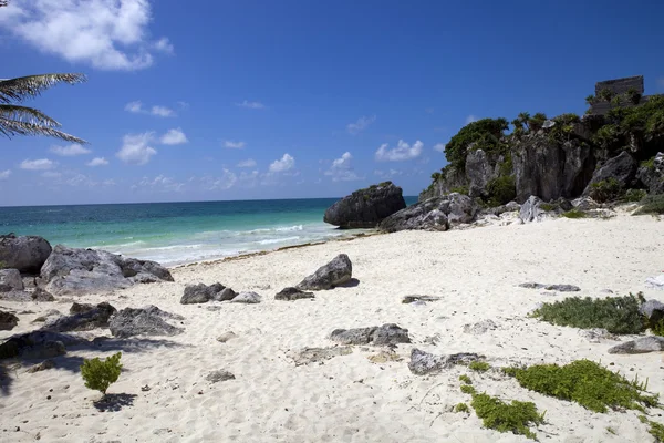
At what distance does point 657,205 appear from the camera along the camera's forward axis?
2116 cm

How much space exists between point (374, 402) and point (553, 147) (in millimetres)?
32920

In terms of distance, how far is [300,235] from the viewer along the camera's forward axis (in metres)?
37.7

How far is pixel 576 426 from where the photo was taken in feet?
13.8

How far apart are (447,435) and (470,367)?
1.62 meters

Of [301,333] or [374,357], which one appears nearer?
[374,357]

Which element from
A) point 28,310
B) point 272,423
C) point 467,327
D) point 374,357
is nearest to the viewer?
point 272,423

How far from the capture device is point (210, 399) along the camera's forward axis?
5191 millimetres

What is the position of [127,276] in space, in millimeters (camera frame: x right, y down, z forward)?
(-7944, 2131, 15508)

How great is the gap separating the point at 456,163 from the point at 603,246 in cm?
2999

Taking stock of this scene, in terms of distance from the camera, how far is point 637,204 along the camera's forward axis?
2361 cm

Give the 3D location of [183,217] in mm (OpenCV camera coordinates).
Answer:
(-26489, -689, 70938)

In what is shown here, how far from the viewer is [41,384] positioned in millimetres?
5609

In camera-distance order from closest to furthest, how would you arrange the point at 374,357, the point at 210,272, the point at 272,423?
the point at 272,423, the point at 374,357, the point at 210,272

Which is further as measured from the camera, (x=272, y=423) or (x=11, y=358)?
(x=11, y=358)

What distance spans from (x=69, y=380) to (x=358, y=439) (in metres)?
4.38

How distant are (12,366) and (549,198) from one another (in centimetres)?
3505

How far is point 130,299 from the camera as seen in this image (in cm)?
1245

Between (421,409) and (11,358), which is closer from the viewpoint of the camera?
(421,409)

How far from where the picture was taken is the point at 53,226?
54312mm

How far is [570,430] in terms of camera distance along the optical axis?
4.15 meters

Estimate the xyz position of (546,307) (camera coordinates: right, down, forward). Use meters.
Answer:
(4.42, 1.77, 8.23)

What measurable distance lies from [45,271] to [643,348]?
1719 centimetres
